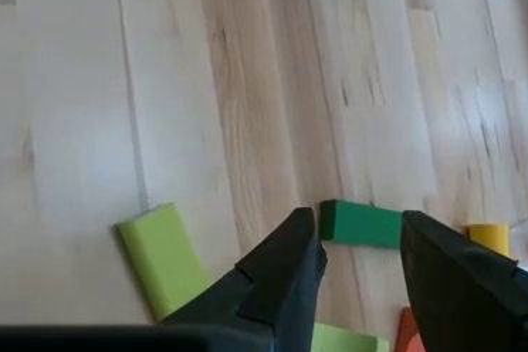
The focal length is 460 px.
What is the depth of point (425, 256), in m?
0.088
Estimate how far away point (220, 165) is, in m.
0.241
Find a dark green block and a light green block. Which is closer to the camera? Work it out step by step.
Dark green block: at (356, 224), depth ≈ 27.6 cm
Light green block: at (169, 273), depth ≈ 20.0 cm
Depths: 20.0 < 27.6
Closer: light green block
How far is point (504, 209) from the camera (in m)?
0.411
